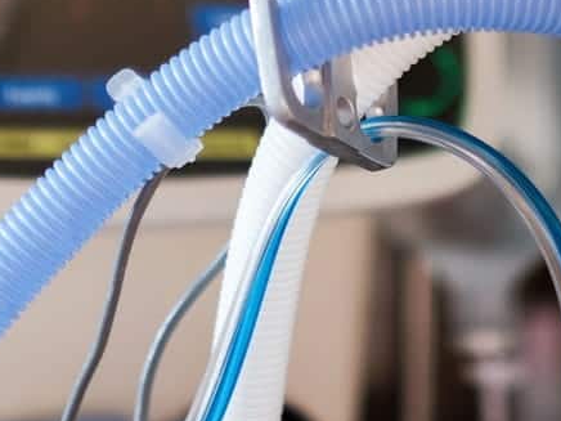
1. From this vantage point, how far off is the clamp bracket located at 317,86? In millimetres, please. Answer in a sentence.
The distance from the camera to the clamp bracket located at 317,86 is 670 mm.
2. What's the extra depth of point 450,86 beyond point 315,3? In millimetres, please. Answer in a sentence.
The depth of point 450,86 exceeds that of point 315,3 by 298 mm.
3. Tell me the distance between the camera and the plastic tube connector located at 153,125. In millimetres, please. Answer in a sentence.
From where the picture was taken, the plastic tube connector located at 153,125 is about 657 mm away.
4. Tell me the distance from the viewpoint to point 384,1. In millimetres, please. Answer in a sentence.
The camera depth at point 384,1 is 646 mm.
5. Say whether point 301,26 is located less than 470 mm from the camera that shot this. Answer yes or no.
no
